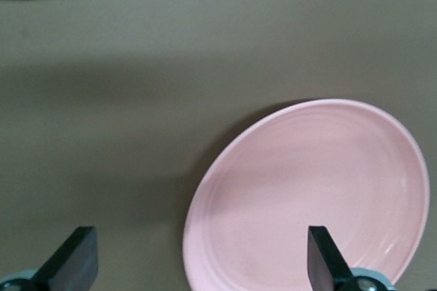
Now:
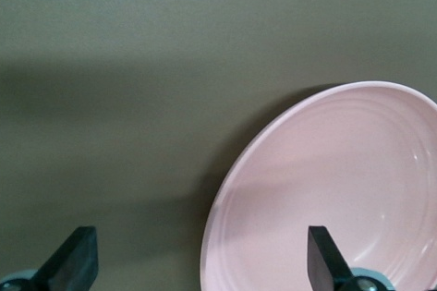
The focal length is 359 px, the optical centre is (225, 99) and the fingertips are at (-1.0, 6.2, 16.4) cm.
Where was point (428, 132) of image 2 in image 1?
[390, 144]
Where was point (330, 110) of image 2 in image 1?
[301, 121]
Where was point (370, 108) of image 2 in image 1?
[340, 122]
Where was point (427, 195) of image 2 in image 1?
[394, 197]
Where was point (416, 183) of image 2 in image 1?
[384, 187]
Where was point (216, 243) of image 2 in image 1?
[199, 218]
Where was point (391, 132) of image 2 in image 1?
[359, 142]
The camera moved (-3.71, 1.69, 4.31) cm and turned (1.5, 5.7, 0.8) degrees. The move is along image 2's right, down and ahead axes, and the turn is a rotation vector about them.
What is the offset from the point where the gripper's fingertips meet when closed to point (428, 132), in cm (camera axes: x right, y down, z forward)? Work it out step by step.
In image 1: (390, 144)
Lens distortion: small
Without the rotation = (390, 144) rotated by (-1.5, -5.7, -0.8) degrees = (350, 150)
Disparity in x = 350 - 428 = -78 px
Pixels from centre = 350 - 225 = 125 px
Depth = (focal length · move right - pixels from centre · move ahead) / disparity = (359 · (-3.71) - 125 · 4.31) / (-78) = (-1331.89 - 538.75) / (-78) = -1870.64 / (-78) = 24.0 cm
Right of the camera ≈ 13.7 cm
Down from the camera ≈ 2.3 cm
Offset = (right, down, depth) - fingertips = (13.7, 2.3, 24.0) - (-1.0, 6.2, 16.4) = (14.7, -3.9, 7.6) cm
Between the fingers? no
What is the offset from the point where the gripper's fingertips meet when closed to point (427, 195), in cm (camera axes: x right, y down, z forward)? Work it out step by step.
In image 1: (394, 197)
Lens distortion: small
Without the rotation = (394, 197) rotated by (-1.5, -5.7, -0.8) degrees = (355, 201)
Disparity in x = 355 - 427 = -72 px
Pixels from centre = 355 - 225 = 130 px
Depth = (focal length · move right - pixels from centre · move ahead) / disparity = (359 · (-3.71) - 130 · 4.31) / (-72) = (-1331.89 - 560.3) / (-72) = -1892.19 / (-72) = 26.3 cm
Right of the camera ≈ 15.0 cm
Down from the camera ≈ 7.1 cm
Offset = (right, down, depth) - fingertips = (15.0, 7.1, 26.3) - (-1.0, 6.2, 16.4) = (16.0, 0.9, 9.9) cm
Between the fingers? no
